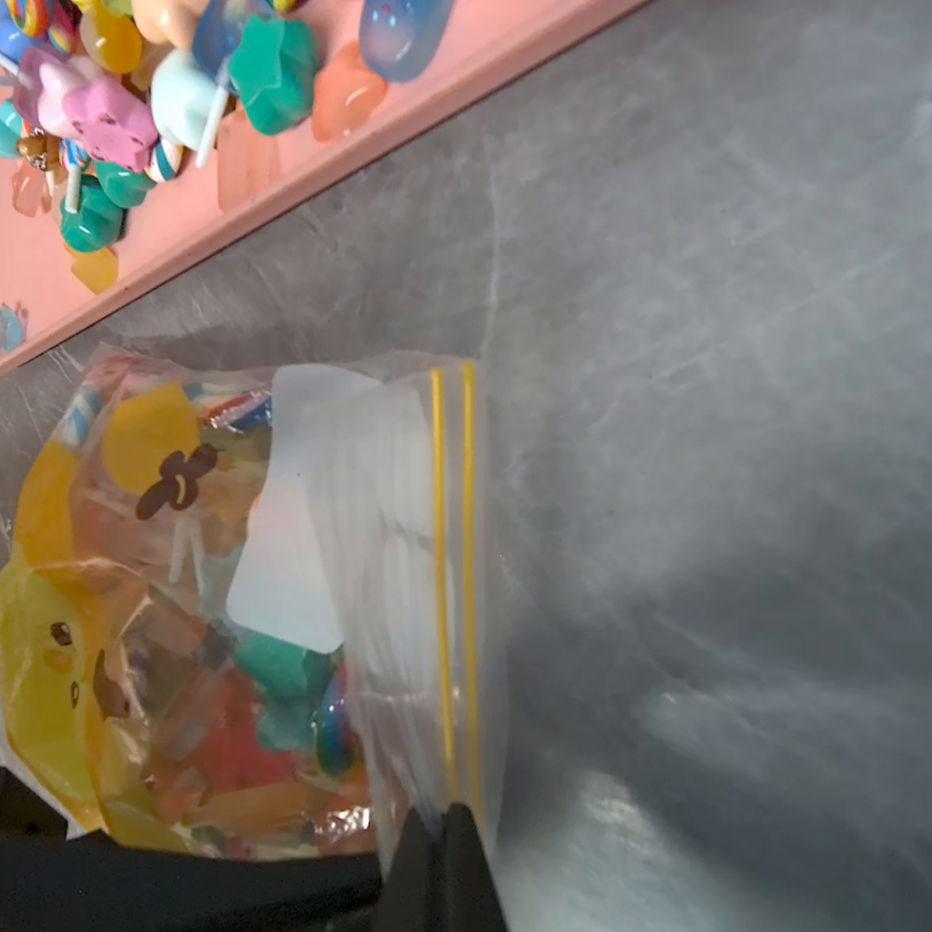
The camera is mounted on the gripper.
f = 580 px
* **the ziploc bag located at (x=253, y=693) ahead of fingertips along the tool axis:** 41 mm
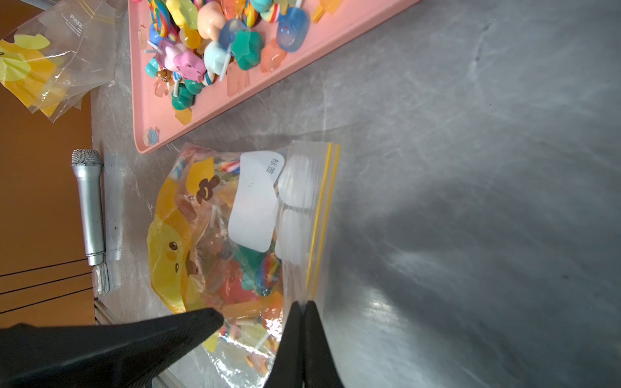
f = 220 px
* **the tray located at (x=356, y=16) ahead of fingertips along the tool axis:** 76 mm
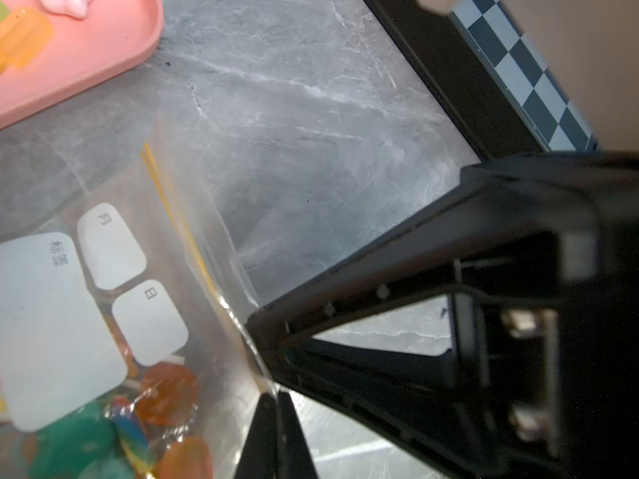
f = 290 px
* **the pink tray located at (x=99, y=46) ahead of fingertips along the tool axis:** 103 mm
